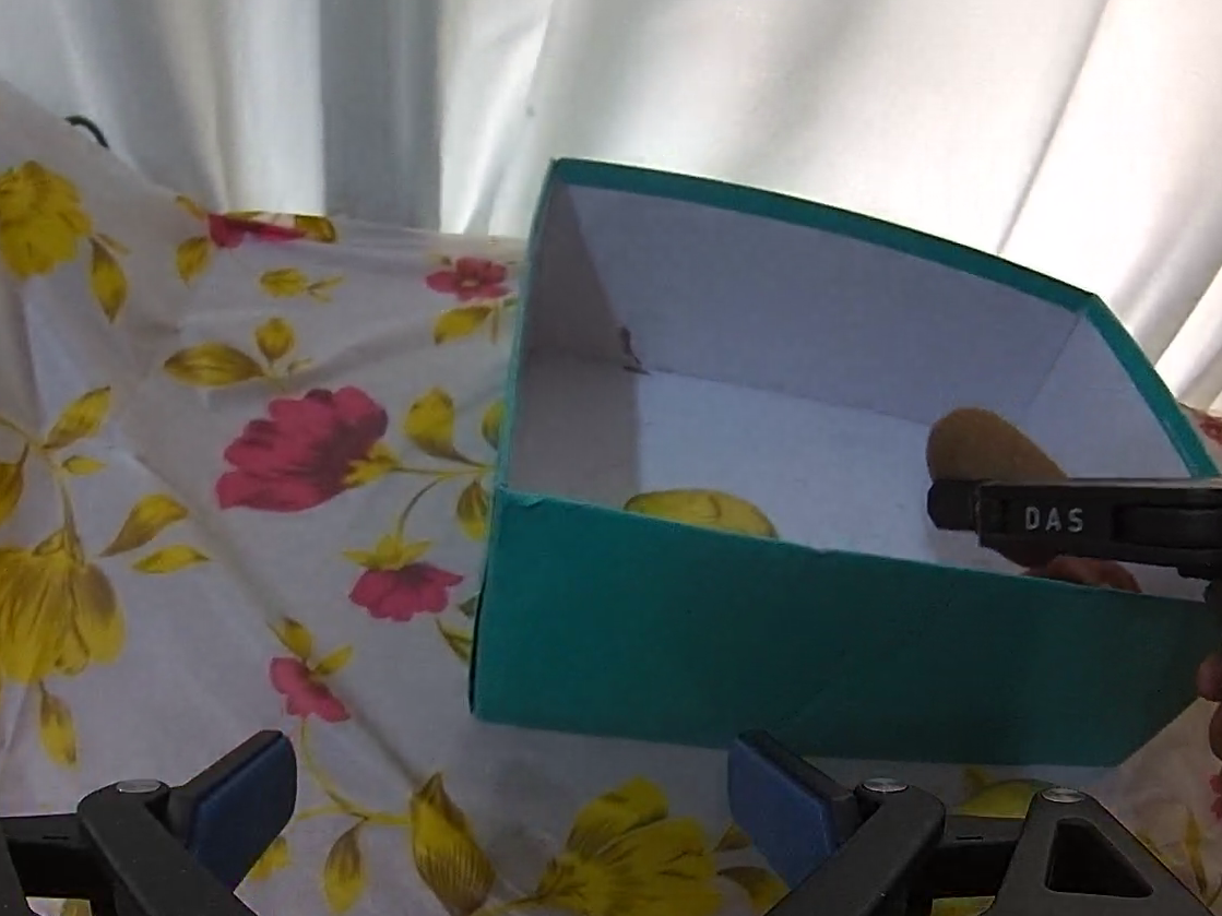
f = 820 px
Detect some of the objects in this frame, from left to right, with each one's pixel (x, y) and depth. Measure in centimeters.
1. yellow fruit: [702, 508]; 26.2 cm
2. teal box: [1071, 449]; 34.1 cm

